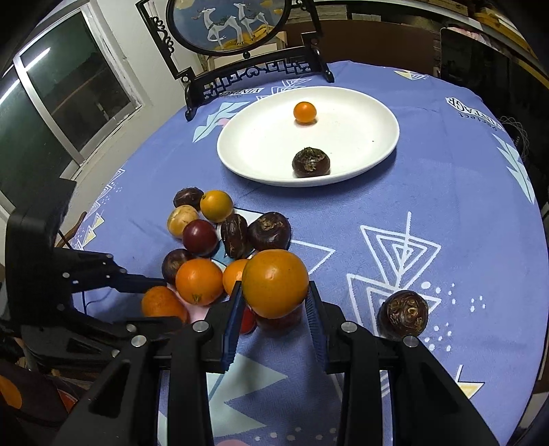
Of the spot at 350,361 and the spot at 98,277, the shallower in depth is the spot at 350,361.
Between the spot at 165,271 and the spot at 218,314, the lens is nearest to the spot at 218,314.
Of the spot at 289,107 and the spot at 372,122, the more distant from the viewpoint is the spot at 289,107.
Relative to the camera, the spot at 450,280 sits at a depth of fourteen centimetres.
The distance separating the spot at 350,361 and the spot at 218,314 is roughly six centimetres.
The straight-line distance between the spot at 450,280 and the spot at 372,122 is twenty-four centimetres.
